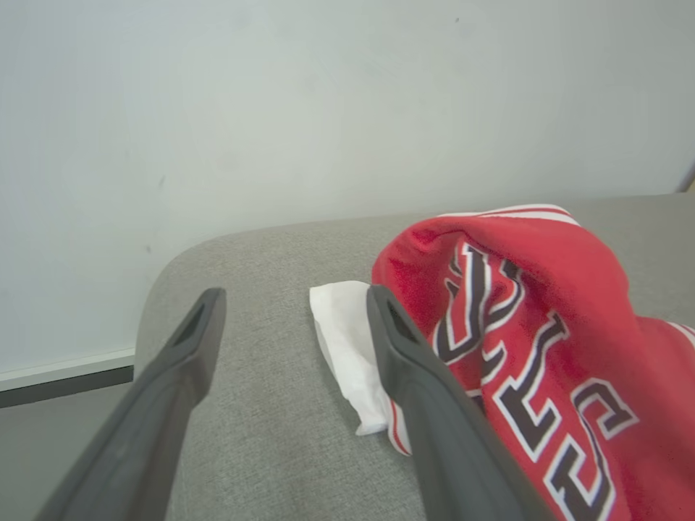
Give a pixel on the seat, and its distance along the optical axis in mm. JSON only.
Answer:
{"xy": [279, 420], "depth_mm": 204}

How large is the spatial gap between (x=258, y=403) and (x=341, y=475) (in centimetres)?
6.4

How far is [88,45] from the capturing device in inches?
12.52

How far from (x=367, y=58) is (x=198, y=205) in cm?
28.1

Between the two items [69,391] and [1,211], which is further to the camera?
[69,391]

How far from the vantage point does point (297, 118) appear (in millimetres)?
445

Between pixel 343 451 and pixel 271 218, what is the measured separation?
367 millimetres

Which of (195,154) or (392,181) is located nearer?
(195,154)

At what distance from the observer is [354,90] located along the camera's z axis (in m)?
0.450

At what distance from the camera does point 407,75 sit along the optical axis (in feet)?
1.519

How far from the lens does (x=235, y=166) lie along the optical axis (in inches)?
17.70

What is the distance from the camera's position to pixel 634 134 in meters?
0.673

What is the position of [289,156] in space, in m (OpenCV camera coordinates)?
(-0.077, -0.138, 0.467)

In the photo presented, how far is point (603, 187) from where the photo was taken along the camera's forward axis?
2.352 ft

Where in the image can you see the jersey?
(568, 347)

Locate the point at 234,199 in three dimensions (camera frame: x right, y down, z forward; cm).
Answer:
(-15.3, -8.3, 47.3)

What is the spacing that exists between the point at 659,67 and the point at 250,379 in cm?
77.7

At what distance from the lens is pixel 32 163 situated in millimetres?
353

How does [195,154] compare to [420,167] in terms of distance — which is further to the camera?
[420,167]
